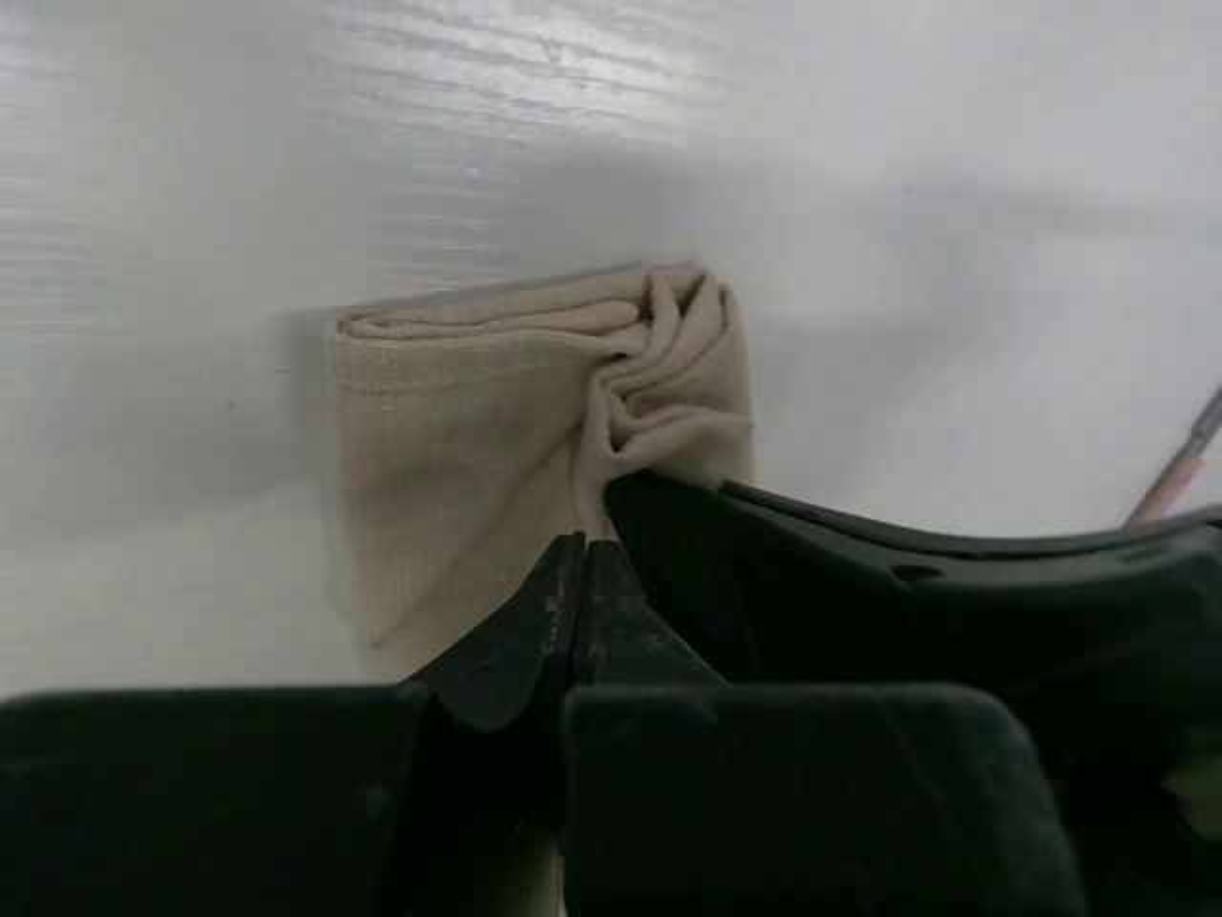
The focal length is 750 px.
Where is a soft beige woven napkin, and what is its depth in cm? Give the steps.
Location: (489, 415)
Edge pixels: (338, 495), (749, 442)
Apparent span = √((749 - 338)² + (495 - 442)²) = 414 px
True span ≈ 9.2 cm
Distance from the camera = focal length · true span / apparent span = 750 · 9.2 / 414 = 16.7 cm
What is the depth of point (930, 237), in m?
0.213
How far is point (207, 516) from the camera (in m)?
0.150
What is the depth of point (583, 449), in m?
0.174
